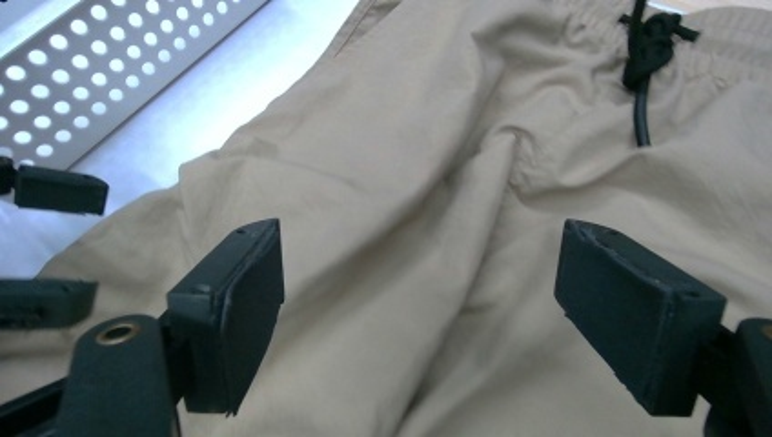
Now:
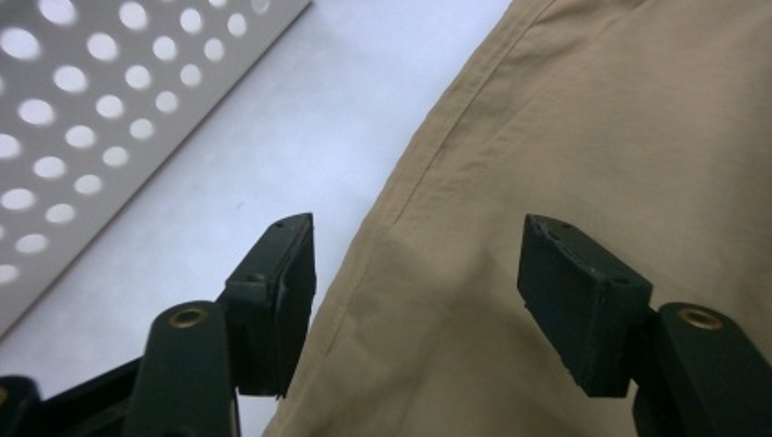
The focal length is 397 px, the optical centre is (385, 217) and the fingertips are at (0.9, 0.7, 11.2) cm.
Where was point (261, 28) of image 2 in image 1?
[237, 9]
